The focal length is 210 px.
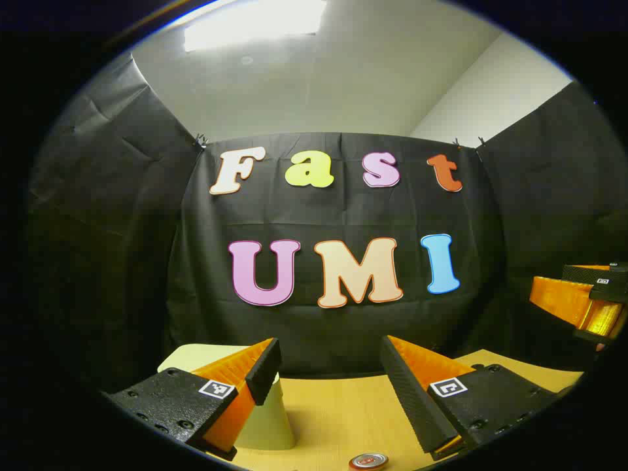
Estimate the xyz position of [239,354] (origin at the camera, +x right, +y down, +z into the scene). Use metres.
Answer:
(-0.051, 0.088, 0.108)

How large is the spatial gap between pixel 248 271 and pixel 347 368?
1.898ft

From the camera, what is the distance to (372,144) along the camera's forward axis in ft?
3.059

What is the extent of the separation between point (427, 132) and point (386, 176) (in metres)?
1.507

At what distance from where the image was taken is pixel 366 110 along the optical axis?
180.8 centimetres

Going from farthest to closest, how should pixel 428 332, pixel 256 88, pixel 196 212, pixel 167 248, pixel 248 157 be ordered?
1. pixel 256 88
2. pixel 248 157
3. pixel 196 212
4. pixel 167 248
5. pixel 428 332

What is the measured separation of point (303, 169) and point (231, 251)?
522mm

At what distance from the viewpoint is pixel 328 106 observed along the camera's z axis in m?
1.794

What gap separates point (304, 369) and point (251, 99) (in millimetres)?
2509

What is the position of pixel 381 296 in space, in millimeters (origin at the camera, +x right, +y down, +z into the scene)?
(244, 257, 702)

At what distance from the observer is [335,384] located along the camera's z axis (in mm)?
515

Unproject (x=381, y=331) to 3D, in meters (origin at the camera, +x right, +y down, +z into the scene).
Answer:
(0.245, 0.409, 0.661)

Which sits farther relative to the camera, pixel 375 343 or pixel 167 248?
pixel 167 248

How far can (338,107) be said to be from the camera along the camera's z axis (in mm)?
1805

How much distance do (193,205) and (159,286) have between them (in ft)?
1.523

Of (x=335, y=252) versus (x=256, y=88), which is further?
(x=256, y=88)

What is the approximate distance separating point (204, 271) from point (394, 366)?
2.813 ft

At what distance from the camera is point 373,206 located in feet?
2.720

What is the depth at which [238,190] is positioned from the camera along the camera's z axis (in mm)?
888

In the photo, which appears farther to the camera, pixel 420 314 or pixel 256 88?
pixel 256 88

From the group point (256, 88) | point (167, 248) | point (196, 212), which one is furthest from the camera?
point (256, 88)

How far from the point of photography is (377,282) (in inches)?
28.32

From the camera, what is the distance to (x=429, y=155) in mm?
883
